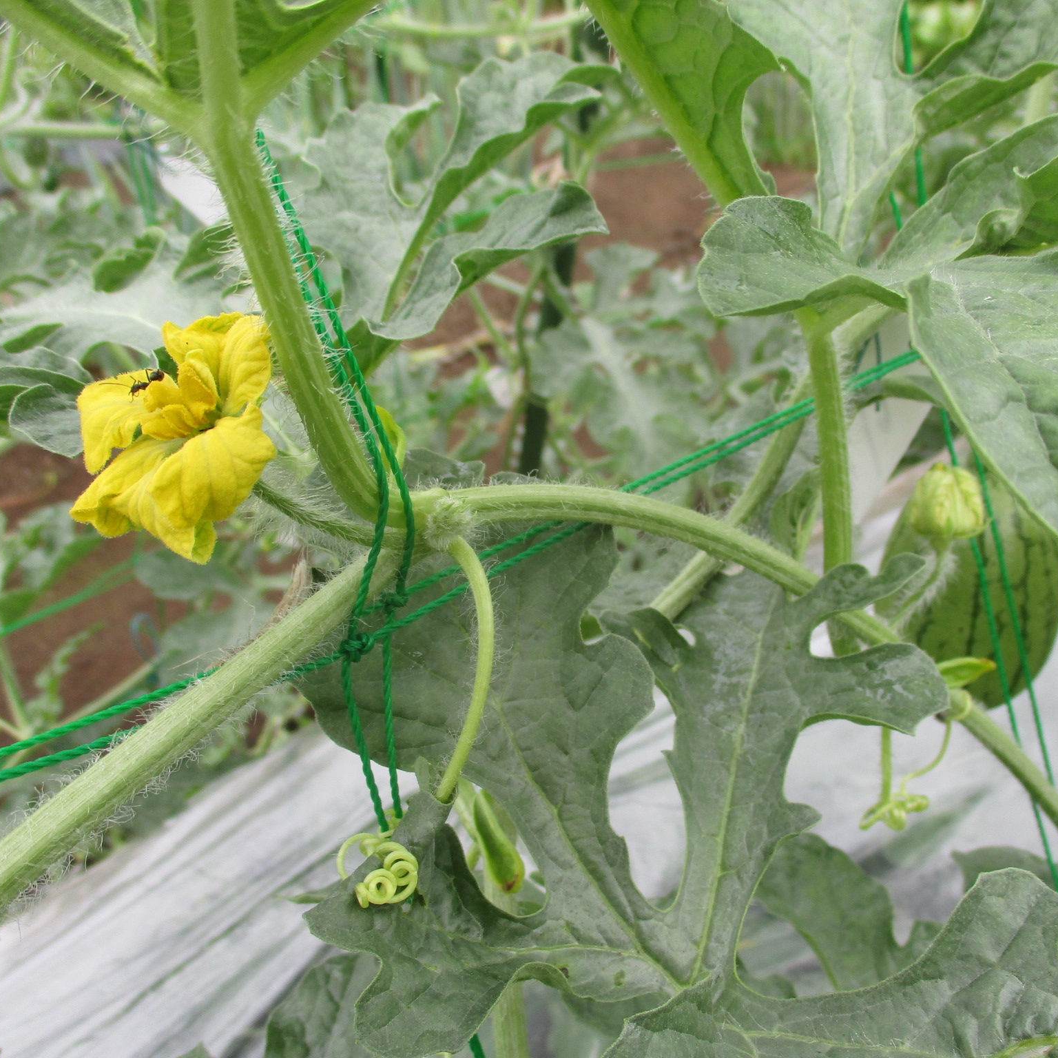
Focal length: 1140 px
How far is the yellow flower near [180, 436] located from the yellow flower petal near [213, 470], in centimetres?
distance from the yellow flower near [180, 436] to the yellow flower petal near [213, 470] is roughly 1.3 cm
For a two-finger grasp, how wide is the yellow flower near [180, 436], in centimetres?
The true width of the yellow flower near [180, 436] is 3.6 cm.
